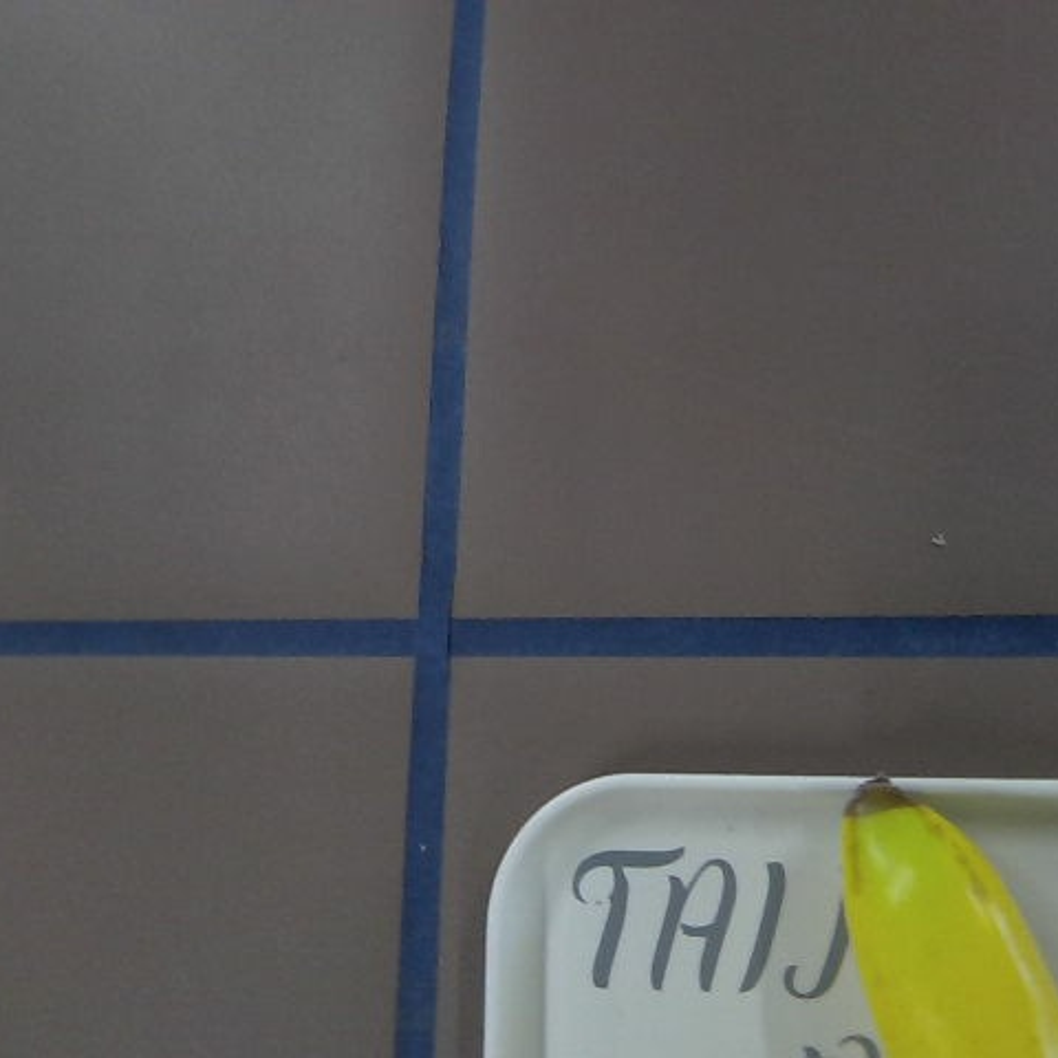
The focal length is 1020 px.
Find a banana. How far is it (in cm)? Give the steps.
Position in the image: (957, 981)
Edges: (861, 974), (1015, 901)
Size in pixels = √((1015 - 861)² + (974 - 901)²) = 170 px
Physical size ≈ 3.4 cm
Depth = focal length · physical size / size in pixels = 1020 · 3.4 / 170 = 20.4 cm
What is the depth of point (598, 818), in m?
0.243
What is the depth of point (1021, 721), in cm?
23.6
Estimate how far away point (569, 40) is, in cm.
30.0
